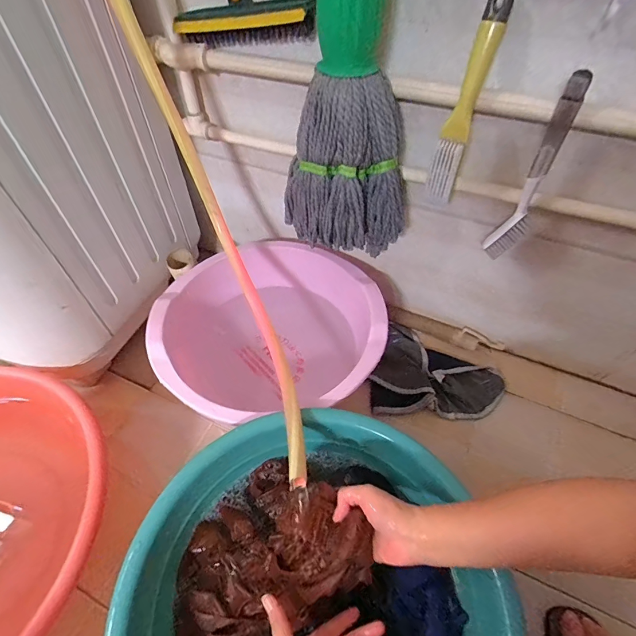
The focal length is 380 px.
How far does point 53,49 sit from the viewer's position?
447 millimetres

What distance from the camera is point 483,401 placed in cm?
73.7

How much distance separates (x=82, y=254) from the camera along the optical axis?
1.862 feet

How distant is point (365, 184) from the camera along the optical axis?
1.808 feet

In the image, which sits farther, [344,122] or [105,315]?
[105,315]

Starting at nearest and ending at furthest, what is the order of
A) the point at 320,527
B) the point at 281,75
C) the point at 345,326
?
the point at 320,527 < the point at 281,75 < the point at 345,326

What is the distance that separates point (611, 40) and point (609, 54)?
3.1 cm

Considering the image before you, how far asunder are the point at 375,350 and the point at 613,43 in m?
0.458

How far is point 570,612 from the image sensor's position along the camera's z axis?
535 mm

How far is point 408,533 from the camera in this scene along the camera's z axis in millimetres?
388

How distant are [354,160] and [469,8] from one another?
0.192 meters

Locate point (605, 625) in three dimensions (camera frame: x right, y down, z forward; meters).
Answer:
(0.397, 0.426, 0.526)

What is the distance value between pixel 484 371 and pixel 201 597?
2.044 feet

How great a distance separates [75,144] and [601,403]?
100.6 centimetres

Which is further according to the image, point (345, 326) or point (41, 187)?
point (345, 326)

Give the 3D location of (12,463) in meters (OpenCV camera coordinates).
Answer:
(-0.503, 0.240, 0.604)

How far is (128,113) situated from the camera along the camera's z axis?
0.568 metres

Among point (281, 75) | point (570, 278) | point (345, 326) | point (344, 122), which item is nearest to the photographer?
point (344, 122)

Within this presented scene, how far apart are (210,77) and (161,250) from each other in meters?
0.317

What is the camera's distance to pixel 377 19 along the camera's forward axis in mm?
412

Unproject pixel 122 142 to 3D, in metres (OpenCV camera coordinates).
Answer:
(-0.301, -0.270, 0.575)

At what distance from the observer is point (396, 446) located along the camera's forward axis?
50.6cm

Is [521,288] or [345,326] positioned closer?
[521,288]
